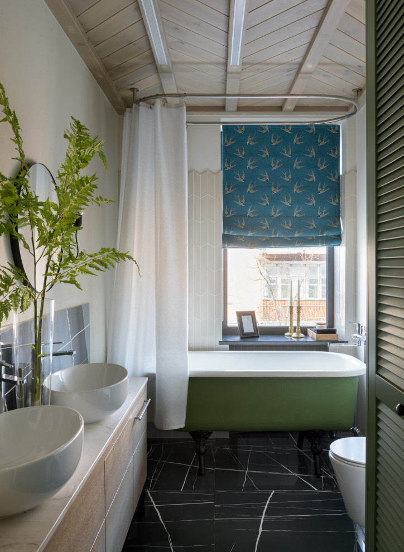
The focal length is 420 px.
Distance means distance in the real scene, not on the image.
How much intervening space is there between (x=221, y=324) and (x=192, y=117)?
5.98 feet

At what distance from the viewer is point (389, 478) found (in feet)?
4.13

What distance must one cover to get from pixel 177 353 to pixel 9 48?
1.97 meters

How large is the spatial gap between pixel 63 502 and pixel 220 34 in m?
2.38

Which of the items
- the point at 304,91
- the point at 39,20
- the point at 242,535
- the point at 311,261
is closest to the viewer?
the point at 39,20

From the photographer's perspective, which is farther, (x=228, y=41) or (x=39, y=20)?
(x=228, y=41)

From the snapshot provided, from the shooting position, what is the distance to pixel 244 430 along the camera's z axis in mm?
2914

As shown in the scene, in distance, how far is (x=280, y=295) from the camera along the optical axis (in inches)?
152

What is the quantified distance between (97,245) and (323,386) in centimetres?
183

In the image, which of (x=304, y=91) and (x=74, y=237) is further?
(x=304, y=91)

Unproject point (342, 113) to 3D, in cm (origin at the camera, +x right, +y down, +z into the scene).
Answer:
(120, -139, 361)

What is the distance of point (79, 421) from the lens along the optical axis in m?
1.31

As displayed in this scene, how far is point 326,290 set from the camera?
3.85 meters

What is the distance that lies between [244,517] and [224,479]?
17.4 inches

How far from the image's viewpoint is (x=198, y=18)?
2229mm

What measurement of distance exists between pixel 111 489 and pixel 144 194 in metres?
1.90

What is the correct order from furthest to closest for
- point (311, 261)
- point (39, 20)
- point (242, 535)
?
1. point (311, 261)
2. point (242, 535)
3. point (39, 20)

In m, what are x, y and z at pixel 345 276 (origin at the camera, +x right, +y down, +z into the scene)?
(1.22, 0.01, 3.58)

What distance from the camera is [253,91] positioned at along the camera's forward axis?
3.23 metres

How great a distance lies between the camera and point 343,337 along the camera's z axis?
11.9 ft

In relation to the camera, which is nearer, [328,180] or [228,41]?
[228,41]

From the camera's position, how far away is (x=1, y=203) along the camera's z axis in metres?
1.36

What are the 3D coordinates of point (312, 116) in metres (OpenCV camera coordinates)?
(0.96, -1.38, 3.64)
